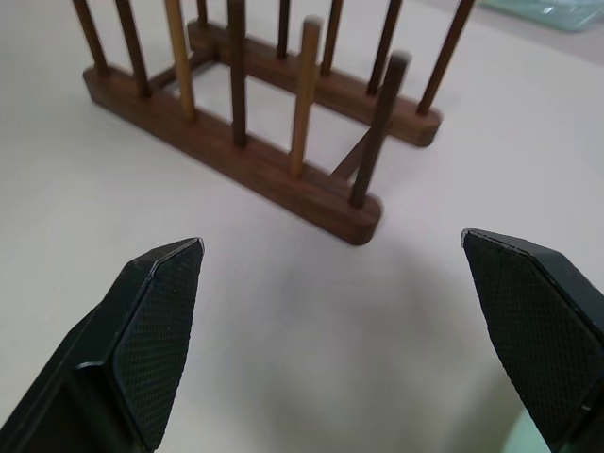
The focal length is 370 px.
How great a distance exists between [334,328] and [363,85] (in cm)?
17.5

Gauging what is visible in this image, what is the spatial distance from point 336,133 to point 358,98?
2.8 cm

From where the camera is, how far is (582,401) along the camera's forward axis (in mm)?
61

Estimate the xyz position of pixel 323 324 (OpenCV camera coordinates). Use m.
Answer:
(0.012, 0.043, 0.165)

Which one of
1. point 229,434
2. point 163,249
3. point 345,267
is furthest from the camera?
point 345,267

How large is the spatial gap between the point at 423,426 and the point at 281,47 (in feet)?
0.794

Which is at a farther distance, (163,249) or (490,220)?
(490,220)

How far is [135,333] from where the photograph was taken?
63 millimetres

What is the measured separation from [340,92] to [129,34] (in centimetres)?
13.4

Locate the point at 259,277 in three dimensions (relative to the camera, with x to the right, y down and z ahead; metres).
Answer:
(-0.018, 0.025, 0.179)

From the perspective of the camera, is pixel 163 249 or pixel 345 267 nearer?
pixel 163 249

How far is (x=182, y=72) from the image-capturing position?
200 mm

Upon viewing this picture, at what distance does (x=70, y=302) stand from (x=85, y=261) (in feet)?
0.069

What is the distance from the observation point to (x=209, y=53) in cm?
29.0

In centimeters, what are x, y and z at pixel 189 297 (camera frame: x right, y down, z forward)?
(-2.6, 1.7, 9.1)

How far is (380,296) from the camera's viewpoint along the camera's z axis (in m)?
0.176

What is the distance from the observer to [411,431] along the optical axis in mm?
139

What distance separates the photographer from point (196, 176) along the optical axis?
0.221 metres

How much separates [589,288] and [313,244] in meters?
0.137

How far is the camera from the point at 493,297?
0.286ft

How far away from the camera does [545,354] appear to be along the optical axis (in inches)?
2.72

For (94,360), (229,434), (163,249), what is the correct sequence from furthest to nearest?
(229,434)
(163,249)
(94,360)

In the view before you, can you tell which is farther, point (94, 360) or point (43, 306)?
point (43, 306)
